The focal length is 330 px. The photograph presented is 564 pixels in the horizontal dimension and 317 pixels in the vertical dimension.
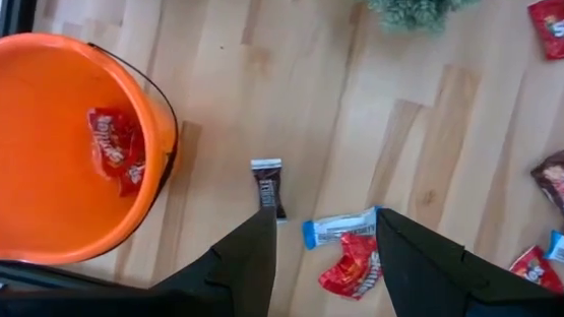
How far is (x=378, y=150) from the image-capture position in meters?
0.36

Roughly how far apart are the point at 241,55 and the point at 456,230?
0.31m

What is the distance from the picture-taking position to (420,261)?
0.07 metres

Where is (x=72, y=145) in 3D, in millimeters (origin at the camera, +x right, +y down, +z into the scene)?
(-217, -13, 350)

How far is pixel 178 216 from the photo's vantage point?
1.242 feet

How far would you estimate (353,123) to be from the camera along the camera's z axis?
359 millimetres

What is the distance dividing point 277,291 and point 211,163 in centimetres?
16.5

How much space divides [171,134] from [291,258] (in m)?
0.20

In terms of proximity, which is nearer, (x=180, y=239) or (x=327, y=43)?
(x=327, y=43)

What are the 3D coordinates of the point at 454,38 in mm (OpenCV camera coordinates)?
(186, -130, 345)

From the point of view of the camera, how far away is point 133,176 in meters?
0.34

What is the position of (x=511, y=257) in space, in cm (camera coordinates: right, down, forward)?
(26.1, 11.2, 35.6)

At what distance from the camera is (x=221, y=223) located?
37.6 cm

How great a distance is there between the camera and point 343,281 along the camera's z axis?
35.0 cm

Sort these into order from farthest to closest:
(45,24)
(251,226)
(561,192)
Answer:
(45,24), (561,192), (251,226)

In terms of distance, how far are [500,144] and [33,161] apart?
0.47m

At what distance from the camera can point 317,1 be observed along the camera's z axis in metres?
0.35

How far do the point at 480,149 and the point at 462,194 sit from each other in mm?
53

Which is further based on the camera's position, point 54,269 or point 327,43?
point 54,269

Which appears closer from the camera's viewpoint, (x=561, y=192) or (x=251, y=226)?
(x=251, y=226)

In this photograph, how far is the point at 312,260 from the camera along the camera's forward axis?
1.219ft

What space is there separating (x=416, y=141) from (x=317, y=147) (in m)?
0.11

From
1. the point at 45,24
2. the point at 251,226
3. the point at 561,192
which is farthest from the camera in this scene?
the point at 45,24
